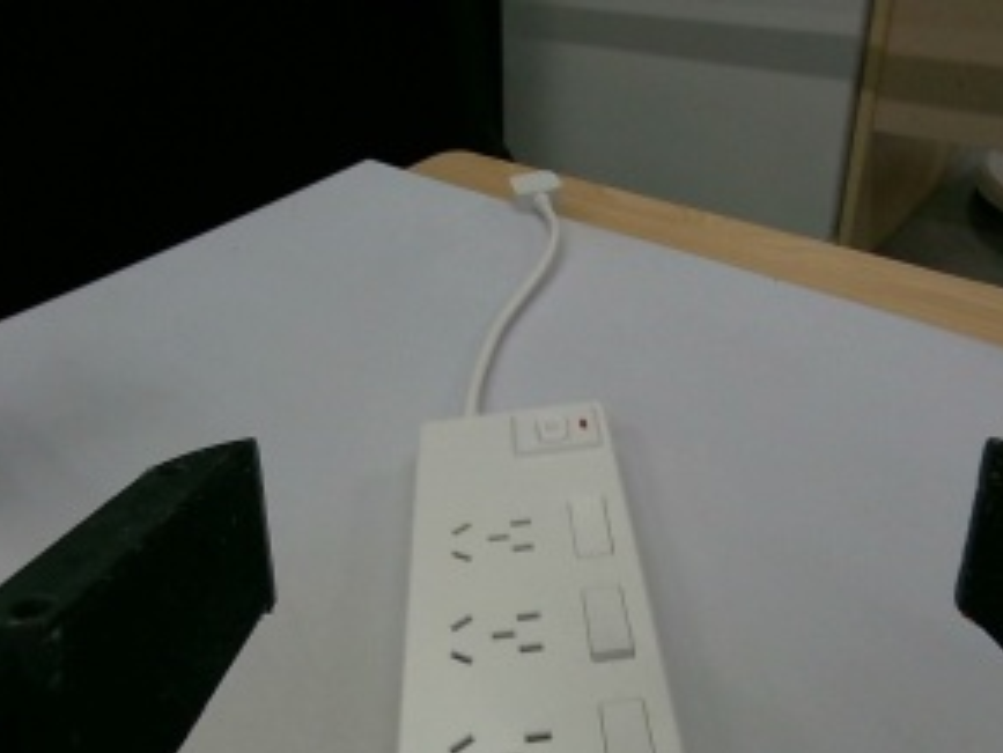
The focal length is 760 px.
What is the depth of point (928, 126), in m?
1.35
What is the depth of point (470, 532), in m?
0.29
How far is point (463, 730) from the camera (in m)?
0.23
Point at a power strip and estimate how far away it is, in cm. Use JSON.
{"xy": [543, 747], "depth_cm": 22.3}
